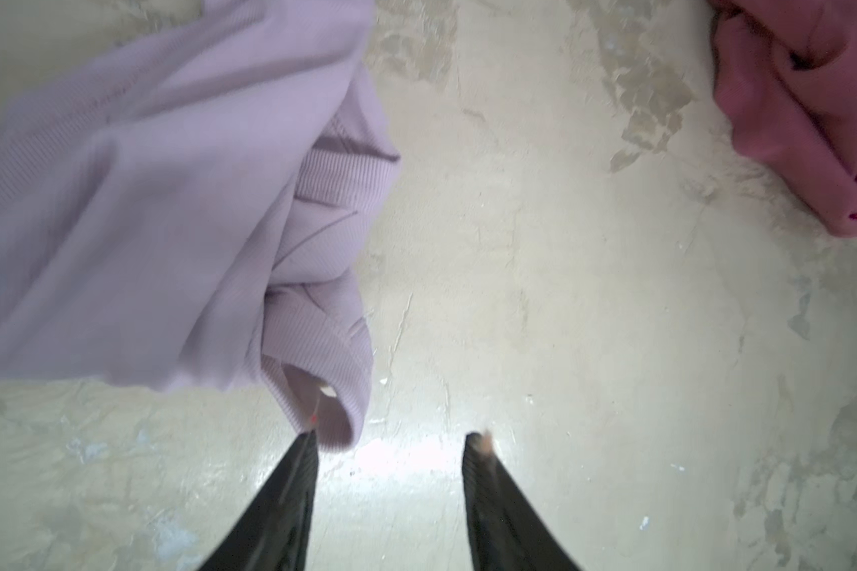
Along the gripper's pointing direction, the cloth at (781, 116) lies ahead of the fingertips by 23.2 centimetres.
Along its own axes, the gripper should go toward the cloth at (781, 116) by 32.4 centimetres right and 6.2 centimetres up.
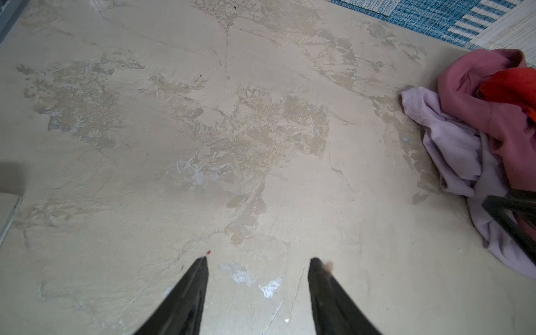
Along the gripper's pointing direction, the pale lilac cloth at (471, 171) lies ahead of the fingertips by 17.6 centimetres.
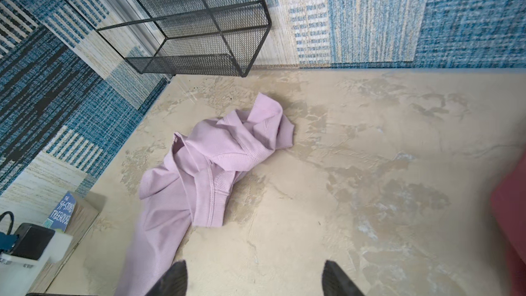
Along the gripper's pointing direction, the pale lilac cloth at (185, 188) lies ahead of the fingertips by 21.5 centimetres.
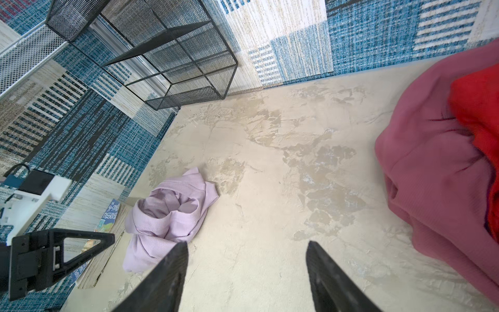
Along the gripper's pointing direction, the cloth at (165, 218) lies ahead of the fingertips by 19.7 centimetres.
